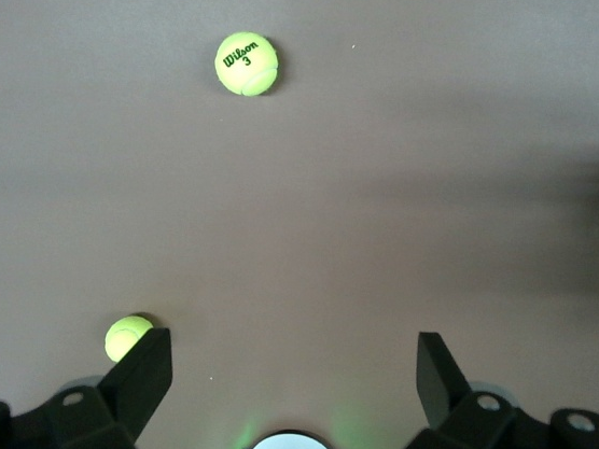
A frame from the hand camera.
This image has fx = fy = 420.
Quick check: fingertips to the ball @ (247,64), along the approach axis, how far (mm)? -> Approximately 296 mm.
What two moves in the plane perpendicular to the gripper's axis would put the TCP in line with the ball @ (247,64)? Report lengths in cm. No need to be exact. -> Left 7 cm, up 18 cm.
